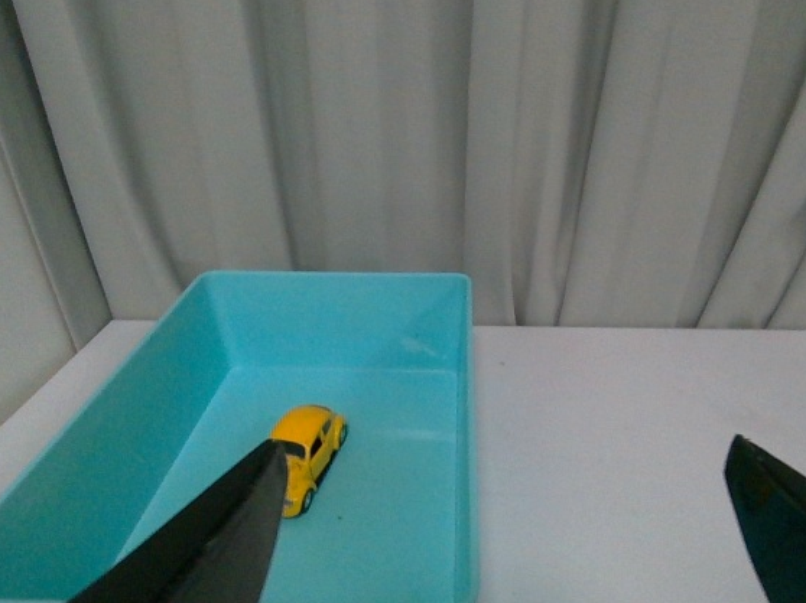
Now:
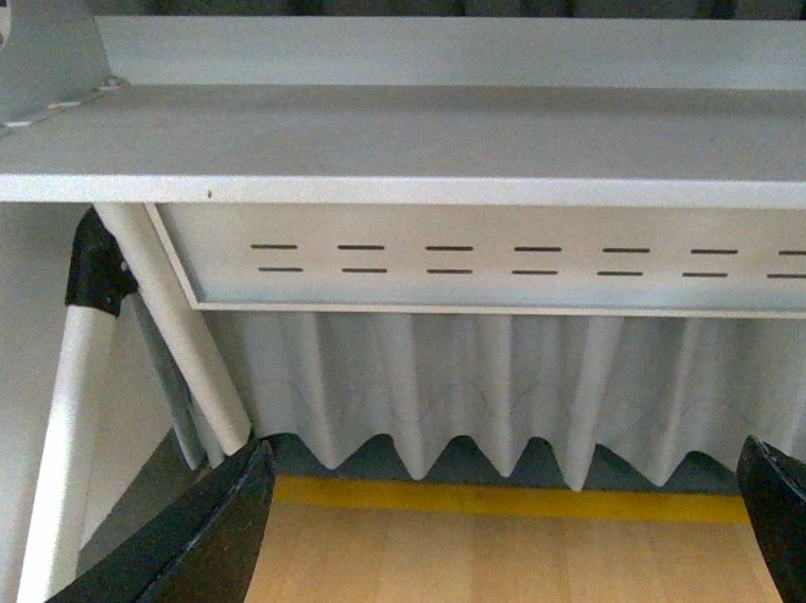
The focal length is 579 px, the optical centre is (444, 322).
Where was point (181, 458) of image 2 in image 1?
hidden
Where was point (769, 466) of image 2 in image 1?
on the gripper
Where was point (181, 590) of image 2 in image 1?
on the gripper
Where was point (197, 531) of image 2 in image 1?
on the gripper
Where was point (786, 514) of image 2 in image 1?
on the gripper
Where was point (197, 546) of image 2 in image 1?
on the gripper
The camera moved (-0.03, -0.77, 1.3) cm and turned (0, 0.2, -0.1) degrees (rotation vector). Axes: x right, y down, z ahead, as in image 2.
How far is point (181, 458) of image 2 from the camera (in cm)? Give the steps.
Match in image 1: hidden, so can't triangulate
Depth by eye ≈ 76.5 cm
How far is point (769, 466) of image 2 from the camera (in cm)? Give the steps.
Match in image 1: it moves with the camera, so can't triangulate
Depth by eye ≈ 9.0 cm
